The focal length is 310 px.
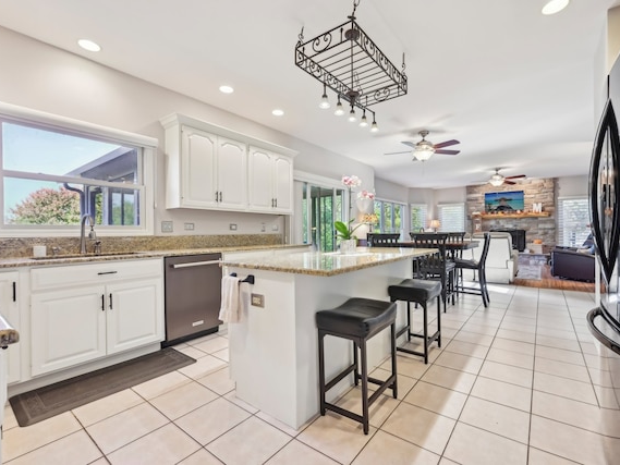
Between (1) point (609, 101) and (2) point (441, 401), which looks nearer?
(1) point (609, 101)

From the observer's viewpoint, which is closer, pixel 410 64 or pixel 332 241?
pixel 410 64

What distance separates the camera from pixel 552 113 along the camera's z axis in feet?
13.7

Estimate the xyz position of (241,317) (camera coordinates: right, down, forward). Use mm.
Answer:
(-432, 537, 1950)

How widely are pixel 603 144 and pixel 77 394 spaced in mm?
3315

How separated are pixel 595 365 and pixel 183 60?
4399 millimetres

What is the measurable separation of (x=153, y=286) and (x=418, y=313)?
3075 millimetres

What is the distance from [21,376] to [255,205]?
2.71 meters

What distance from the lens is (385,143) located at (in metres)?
5.57

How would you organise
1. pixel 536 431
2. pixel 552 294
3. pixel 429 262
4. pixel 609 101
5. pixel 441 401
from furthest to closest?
1. pixel 552 294
2. pixel 429 262
3. pixel 441 401
4. pixel 536 431
5. pixel 609 101

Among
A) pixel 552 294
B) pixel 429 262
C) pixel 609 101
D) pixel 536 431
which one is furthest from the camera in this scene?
pixel 552 294

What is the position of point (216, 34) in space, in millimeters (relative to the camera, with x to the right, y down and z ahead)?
(-765, -1625, 2533)

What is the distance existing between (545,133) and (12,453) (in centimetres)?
698

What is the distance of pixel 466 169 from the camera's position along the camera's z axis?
7893 mm

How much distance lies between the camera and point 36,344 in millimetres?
2141

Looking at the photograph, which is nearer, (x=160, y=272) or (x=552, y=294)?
(x=160, y=272)

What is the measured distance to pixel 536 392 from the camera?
2047mm

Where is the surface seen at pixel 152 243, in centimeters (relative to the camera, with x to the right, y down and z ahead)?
(-168, 12, 330)

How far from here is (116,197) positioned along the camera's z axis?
10.3ft

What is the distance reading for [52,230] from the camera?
2.67 meters

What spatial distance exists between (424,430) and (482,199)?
10820mm

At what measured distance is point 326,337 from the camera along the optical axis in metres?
1.94

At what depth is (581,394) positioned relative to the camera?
200cm
